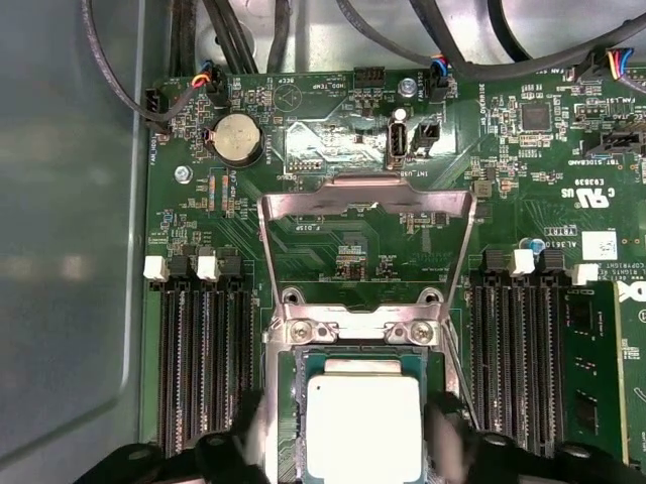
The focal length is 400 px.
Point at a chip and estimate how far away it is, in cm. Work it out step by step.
Pixel: (535, 115)
Edge pixels: (521, 116), (549, 116)
Size in the image = 549 − 521 = 28 px
True size ≈ 1.1 cm
Depth = focal length × true size / size in the image = 400 × 1.1 / 28 = 15.7 cm
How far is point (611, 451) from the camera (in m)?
0.124
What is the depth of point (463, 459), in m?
0.099
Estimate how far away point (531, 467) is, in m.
0.091
